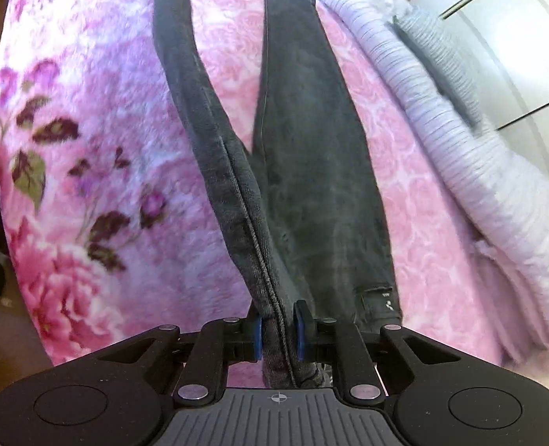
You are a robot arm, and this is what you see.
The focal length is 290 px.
Q: For this image, determine the depth of the spot at pixel <351, 34>. In centimeters, please. Answer in JSON.
A: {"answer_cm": 72}
Q: Is the spot at pixel <223, 256> at less than 70 cm from the camera? Answer in JSON.
A: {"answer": true}
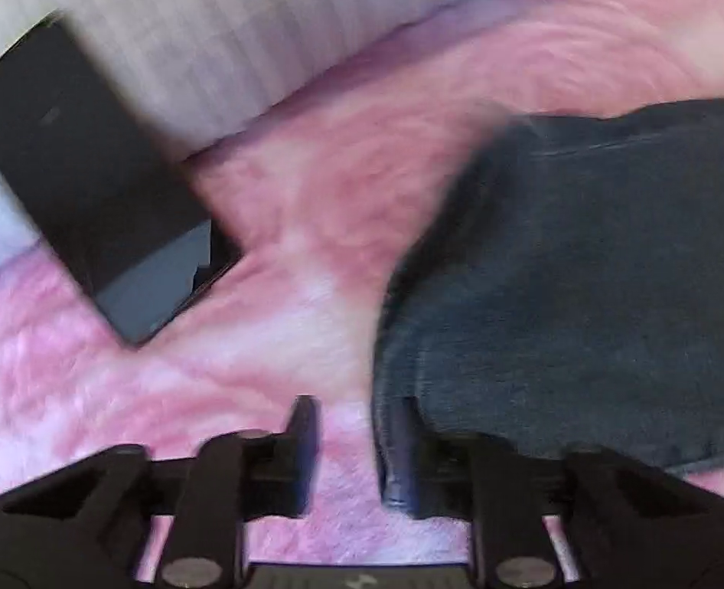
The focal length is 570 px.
Q: For this image, determine the depth of the spot at pixel <516, 115>. In centimeters, please. Answer in JSON.
A: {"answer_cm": 29}
Q: Is the spot at pixel <457, 124> at less than 18 cm from the camera? Answer in JSON.
A: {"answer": false}
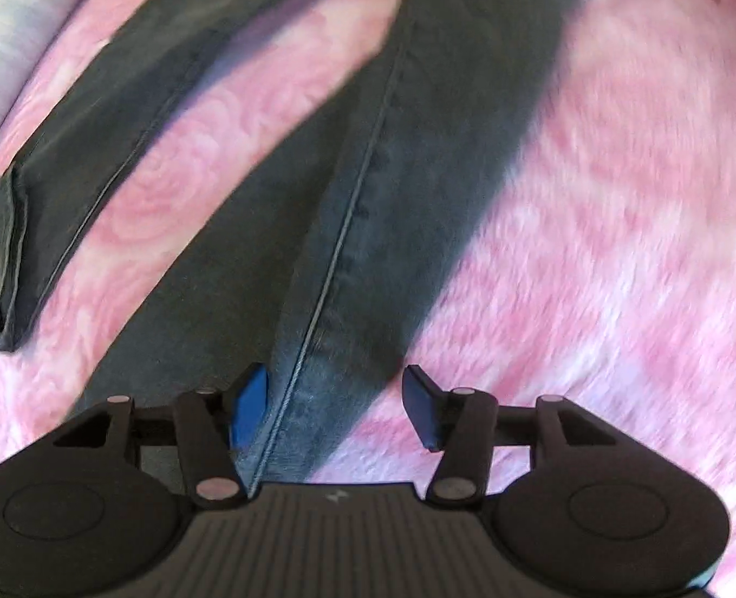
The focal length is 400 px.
Q: For this image, determine the depth of the spot at pixel <562, 210>. In centimeters, please. Answer in JSON.
A: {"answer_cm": 17}
Q: Is the spot at pixel <640, 369> at less than 20 cm from the camera? Answer in JSON.
A: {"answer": true}
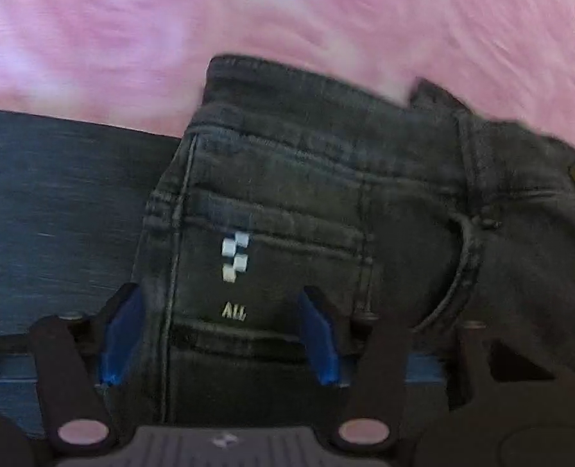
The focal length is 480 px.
Q: For this image, determine the depth of the spot at pixel <573, 124>. In centimeters, please. Answer in JSON.
A: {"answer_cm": 37}
Q: Is the spot at pixel <98, 430> at less than 10 cm from the camera? Answer in JSON.
A: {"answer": true}
